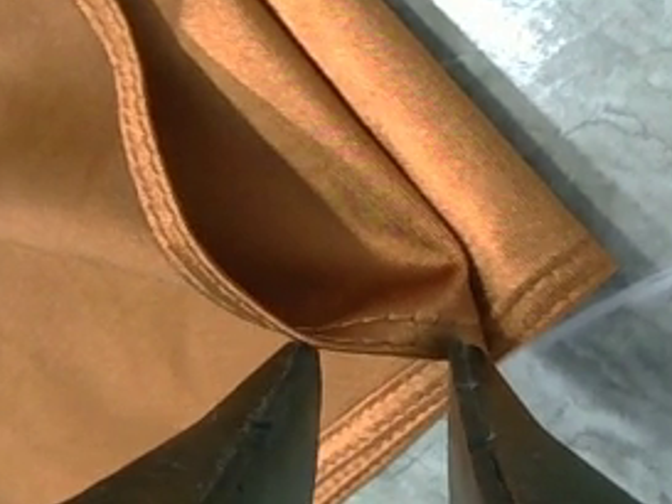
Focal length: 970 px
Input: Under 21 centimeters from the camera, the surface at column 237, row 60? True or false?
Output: true
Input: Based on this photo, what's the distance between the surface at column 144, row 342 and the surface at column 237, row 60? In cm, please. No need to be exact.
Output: 8 centimeters
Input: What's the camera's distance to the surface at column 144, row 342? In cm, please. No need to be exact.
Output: 22 centimeters
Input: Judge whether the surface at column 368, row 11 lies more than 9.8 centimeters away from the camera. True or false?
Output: true
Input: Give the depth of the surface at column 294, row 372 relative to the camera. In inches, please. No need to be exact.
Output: 5 inches
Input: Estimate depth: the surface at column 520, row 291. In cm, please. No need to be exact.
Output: 15 centimeters
